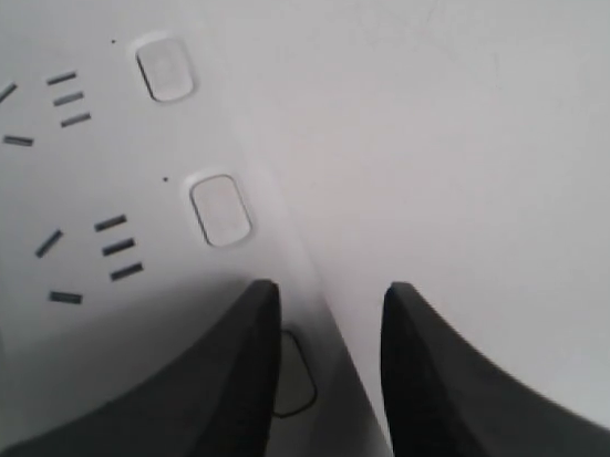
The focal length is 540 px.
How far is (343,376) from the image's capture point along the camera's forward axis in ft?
0.406

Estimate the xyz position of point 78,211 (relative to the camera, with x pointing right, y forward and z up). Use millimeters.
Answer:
(-52, 128, 4)

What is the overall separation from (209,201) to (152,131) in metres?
0.023

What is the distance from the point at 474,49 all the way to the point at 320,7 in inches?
1.97

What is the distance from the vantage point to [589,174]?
159 mm

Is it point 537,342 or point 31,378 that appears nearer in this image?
point 31,378

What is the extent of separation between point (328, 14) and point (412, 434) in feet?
0.417

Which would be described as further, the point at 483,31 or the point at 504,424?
the point at 483,31

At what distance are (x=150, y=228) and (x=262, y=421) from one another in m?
0.052

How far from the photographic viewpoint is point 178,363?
0.274 feet

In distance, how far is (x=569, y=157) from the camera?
16.0 centimetres

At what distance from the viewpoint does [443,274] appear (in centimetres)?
15.2

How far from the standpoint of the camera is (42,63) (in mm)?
136

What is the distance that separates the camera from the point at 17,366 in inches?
4.72

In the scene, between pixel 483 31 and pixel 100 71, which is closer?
pixel 100 71

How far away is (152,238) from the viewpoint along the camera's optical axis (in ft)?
0.419

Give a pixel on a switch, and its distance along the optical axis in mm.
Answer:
(295, 375), 123 mm

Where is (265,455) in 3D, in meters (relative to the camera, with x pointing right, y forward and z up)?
(-0.008, 0.117, -0.047)
